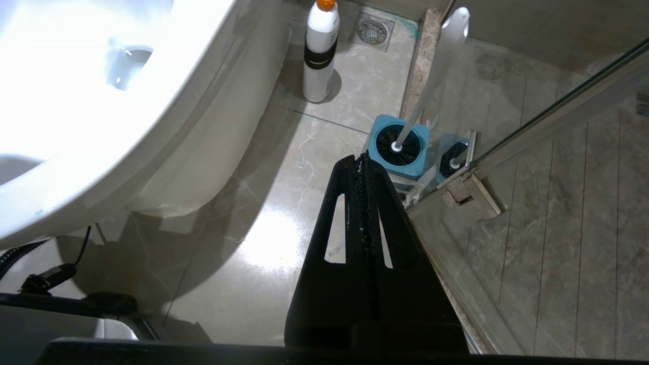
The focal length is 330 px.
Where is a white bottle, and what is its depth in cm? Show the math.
Location: (319, 51)
Endpoints: (304, 48), (335, 52)
Apparent size = √((335 - 304)² + (52 - 48)²) = 31 px
Real size ≈ 5.7 cm
Distance from the camera = focal length × real size / apparent size = 330 × 5.7 / 31 = 60.7 cm
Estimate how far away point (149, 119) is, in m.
0.30
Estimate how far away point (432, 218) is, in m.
0.59
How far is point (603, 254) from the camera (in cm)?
69.7
